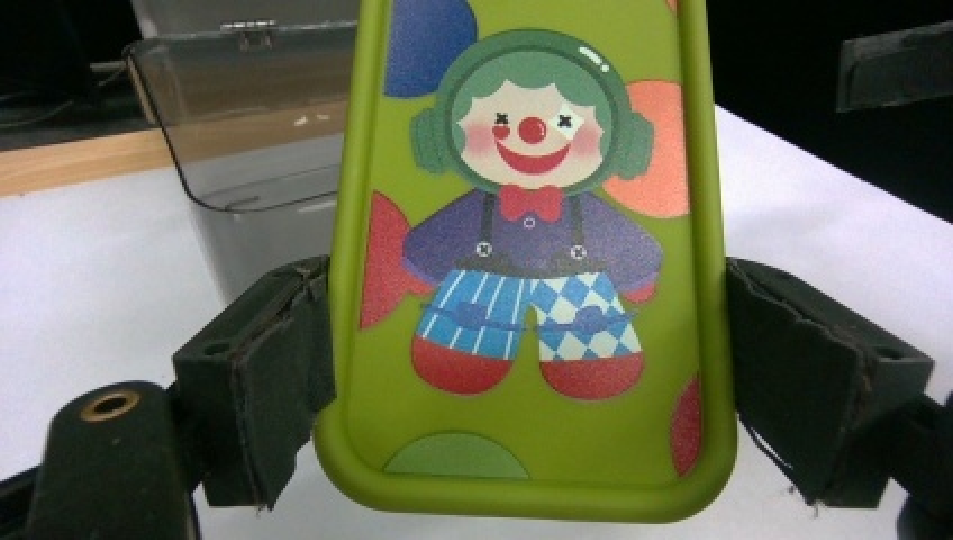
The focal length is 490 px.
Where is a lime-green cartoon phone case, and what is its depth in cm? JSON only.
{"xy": [531, 403], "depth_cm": 8.4}
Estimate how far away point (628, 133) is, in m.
0.091
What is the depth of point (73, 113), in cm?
146.3
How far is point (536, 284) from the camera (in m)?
0.087
